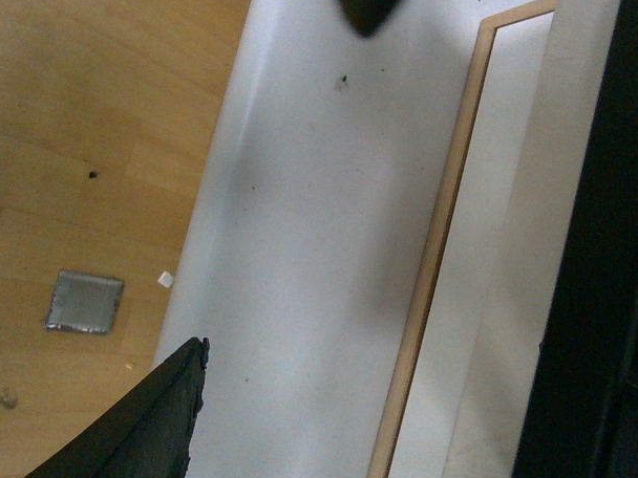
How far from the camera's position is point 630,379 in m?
0.076

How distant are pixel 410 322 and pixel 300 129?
0.151 metres

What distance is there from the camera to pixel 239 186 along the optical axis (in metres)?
0.208

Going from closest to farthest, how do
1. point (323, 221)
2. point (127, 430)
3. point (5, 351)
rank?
1. point (127, 430)
2. point (323, 221)
3. point (5, 351)

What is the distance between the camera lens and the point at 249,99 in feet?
0.683

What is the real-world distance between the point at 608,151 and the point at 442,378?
0.200m

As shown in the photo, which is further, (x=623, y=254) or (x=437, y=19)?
(x=437, y=19)

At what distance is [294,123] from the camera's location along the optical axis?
22.4 centimetres

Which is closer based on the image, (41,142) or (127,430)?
(127,430)

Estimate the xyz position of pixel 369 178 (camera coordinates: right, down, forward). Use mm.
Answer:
(32, -38, 261)

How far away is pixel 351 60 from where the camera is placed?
0.796 ft

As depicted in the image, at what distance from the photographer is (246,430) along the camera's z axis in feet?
0.733

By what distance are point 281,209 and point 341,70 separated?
88 mm

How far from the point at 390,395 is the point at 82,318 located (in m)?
0.762

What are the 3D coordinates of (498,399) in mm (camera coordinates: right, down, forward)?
(45, 40, 102)

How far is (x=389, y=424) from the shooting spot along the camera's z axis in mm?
277

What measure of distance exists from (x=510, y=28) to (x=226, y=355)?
0.922 ft

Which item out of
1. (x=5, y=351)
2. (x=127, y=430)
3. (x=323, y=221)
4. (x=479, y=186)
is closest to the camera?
(x=127, y=430)

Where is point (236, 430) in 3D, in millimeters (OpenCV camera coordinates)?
(-44, 102, 220)

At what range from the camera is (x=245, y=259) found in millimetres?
214

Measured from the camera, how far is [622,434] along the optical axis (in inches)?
3.01

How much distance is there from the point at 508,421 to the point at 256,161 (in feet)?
0.527

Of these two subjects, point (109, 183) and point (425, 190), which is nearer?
point (425, 190)
